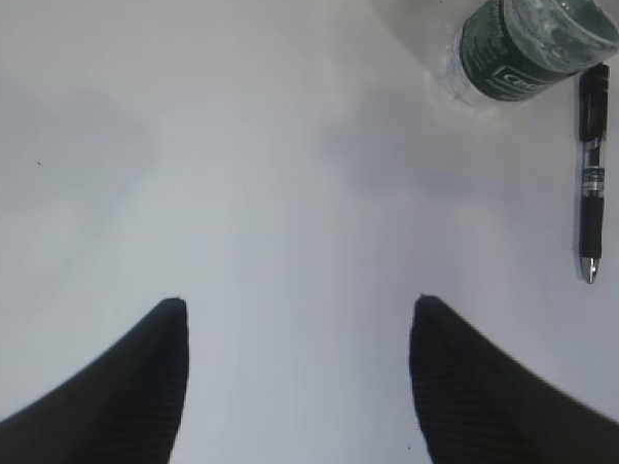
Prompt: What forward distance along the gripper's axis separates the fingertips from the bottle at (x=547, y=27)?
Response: roughly 13.9 cm

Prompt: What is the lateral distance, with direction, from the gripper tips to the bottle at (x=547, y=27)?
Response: 11.1 cm right

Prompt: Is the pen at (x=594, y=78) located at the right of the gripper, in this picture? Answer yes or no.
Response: yes

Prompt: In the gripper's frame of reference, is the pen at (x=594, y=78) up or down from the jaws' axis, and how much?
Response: 2.9 cm up

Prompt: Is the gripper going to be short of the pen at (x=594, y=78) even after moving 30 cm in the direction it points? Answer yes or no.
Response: no

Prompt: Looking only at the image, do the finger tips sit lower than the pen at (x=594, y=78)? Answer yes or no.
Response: yes

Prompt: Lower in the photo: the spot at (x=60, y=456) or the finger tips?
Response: the spot at (x=60, y=456)

